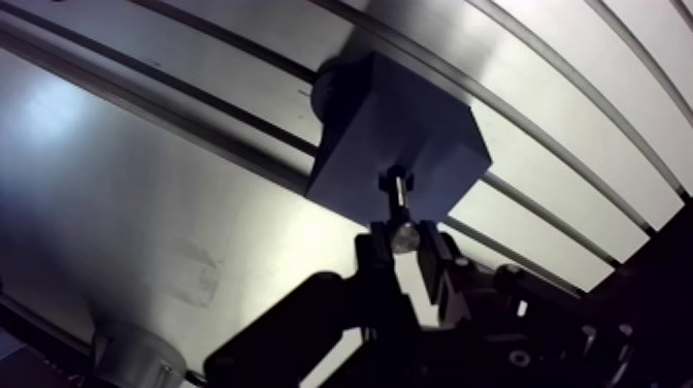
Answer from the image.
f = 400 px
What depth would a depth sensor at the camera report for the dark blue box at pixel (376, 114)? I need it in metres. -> roughly 0.185 m
